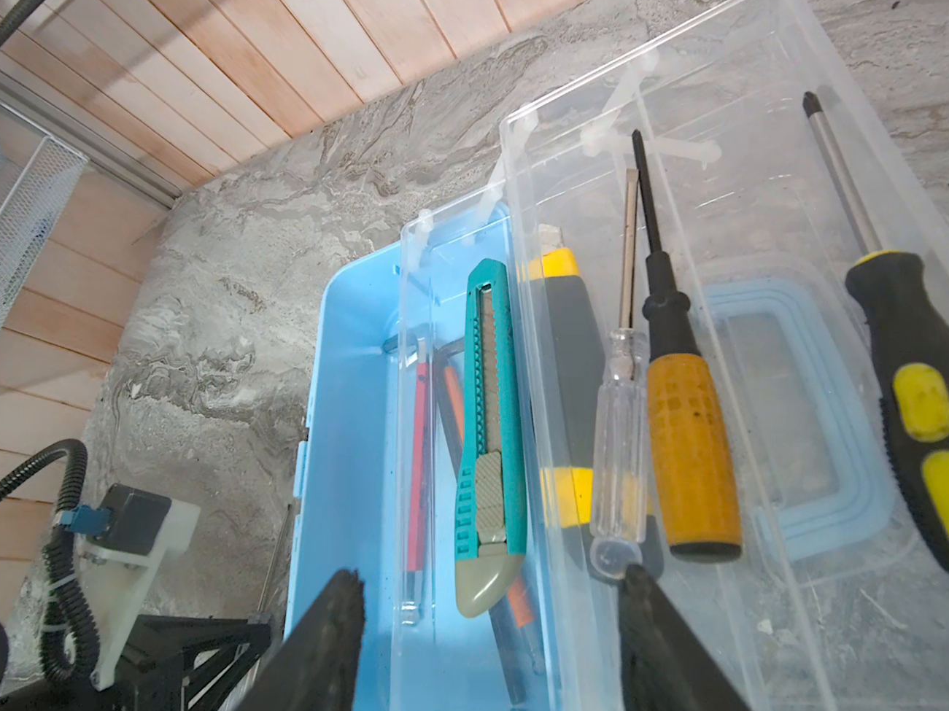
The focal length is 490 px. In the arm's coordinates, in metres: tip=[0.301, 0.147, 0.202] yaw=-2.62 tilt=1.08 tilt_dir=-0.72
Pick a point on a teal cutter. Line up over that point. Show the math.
Teal cutter: at (492, 514)
Spot straight below the gripper: (680, 604)
Gap right in the image: about -0.051 m
Gap up in the image: about 0.032 m
Image right, in the arm's axes = (cos(yaw), sin(yaw)) = (cos(-2.62), sin(-2.62)) = (-0.867, -0.498)
Image up, in the arm's axes = (-sin(yaw), cos(yaw)) = (0.498, -0.867)
Move = gap right * image right + gap up * image up = -0.051 * (-0.867, -0.498) + 0.032 * (0.498, -0.867) = (0.060, -0.002) m
Target = tip + move = (0.301, 0.147) + (0.060, -0.002) = (0.361, 0.145) m
Distance to move = sqrt(0.060^2 + (-0.002)^2) = 0.060 m
Lined up before the move (within 0.02 m)? 0.060 >= 0.02, so no
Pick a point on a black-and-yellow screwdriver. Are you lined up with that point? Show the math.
Black-and-yellow screwdriver: at (691, 459)
Spot straight below the gripper: (680, 604)
Gap right in the image: about 0.036 m
Gap up in the image: about 0.032 m
Image right, in the arm's axes = (cos(yaw), sin(yaw)) = (cos(-2.62), sin(-2.62)) = (-0.867, -0.498)
Image up, in the arm's axes = (-sin(yaw), cos(yaw)) = (0.498, -0.867)
Move = gap right * image right + gap up * image up = 0.036 * (-0.867, -0.498) + 0.032 * (0.498, -0.867) = (-0.015, -0.046) m
Target = tip + move = (0.301, 0.147) + (-0.015, -0.046) = (0.286, 0.101) m
Distance to move = sqrt((-0.015)^2 + (-0.046)^2) = 0.048 m
Lined up (within 0.02 m)? 0.048 >= 0.02, so no
